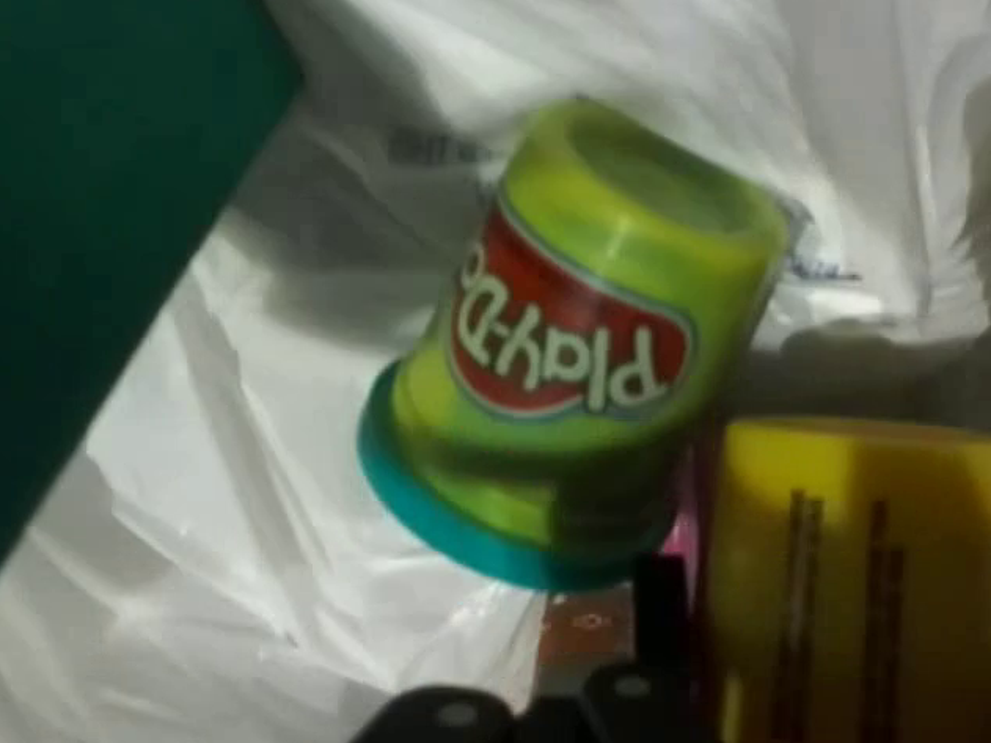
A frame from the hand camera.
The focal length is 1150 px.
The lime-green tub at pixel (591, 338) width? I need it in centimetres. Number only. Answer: 3.8
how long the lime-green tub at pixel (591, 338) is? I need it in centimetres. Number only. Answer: 6.4
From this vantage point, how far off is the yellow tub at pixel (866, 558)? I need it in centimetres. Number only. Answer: 13.9
